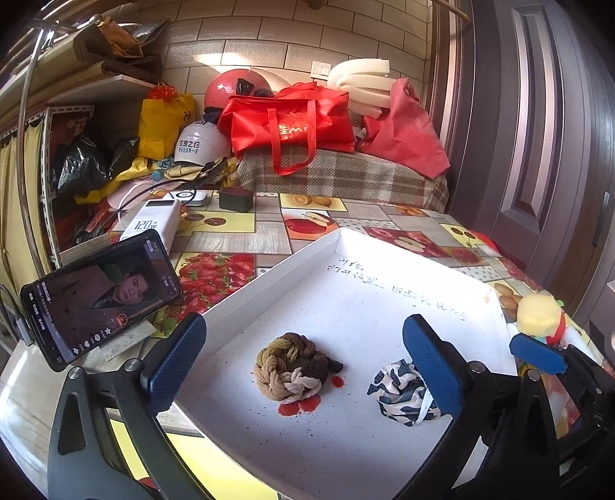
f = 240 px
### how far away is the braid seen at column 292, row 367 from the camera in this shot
Looks like 15.2 cm.

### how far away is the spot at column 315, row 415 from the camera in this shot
Looks like 13.5 cm.

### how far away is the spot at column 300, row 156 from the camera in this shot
Looks like 64.5 cm.

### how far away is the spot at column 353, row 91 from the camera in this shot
Looks like 65.6 cm.

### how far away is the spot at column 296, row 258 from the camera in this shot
Looks like 25.4 cm.

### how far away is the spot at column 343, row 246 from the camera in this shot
Looks like 34.7 cm.

